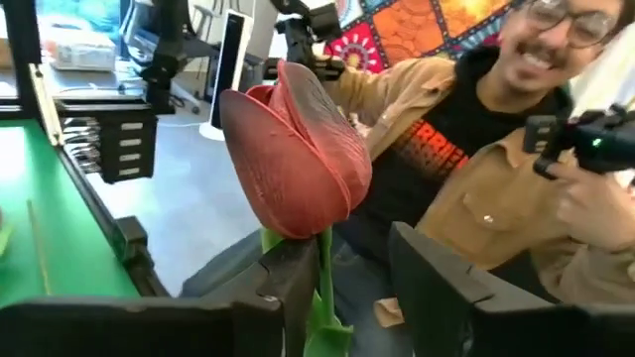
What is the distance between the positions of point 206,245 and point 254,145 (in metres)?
1.732

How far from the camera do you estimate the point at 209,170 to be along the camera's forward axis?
2269 millimetres

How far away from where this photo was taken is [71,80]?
2.638 metres

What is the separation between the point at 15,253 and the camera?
1.291ft

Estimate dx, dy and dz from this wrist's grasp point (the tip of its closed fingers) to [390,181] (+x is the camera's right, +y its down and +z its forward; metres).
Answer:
(0.127, -0.019, 0.521)

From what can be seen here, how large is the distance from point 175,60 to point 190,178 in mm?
1449

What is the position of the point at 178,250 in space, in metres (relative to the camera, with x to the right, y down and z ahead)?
(-0.711, 0.343, 1.600)

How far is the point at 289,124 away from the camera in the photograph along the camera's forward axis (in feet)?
0.284

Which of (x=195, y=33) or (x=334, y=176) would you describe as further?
(x=195, y=33)

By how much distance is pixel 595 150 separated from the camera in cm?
34.1

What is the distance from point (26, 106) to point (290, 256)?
2.661 feet

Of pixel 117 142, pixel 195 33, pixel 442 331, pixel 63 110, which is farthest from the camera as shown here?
pixel 195 33

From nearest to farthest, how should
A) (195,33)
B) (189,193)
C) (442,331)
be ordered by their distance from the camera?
(442,331), (189,193), (195,33)

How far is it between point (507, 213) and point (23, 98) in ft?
2.976

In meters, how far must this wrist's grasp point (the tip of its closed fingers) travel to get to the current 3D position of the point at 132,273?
0.413

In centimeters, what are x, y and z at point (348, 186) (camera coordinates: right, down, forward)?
(0.8, 0.1, 9.0)

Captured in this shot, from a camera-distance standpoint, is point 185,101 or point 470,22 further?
point 185,101

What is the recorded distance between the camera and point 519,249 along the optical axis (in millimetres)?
525

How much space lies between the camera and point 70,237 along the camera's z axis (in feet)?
1.434

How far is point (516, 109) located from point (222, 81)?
2427mm

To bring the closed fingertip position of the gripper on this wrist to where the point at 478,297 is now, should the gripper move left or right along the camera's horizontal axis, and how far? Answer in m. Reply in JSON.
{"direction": "right", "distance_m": 0.019}

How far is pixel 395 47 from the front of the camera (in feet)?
5.573

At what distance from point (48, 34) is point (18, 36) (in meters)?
2.984

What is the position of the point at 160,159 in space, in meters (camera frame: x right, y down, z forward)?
(-1.093, -0.154, 2.185)

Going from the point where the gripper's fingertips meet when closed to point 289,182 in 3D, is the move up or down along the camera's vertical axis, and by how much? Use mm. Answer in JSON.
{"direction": "up", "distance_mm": 19}

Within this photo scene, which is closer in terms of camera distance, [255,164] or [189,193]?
[255,164]

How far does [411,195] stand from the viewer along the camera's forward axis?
2.014 ft
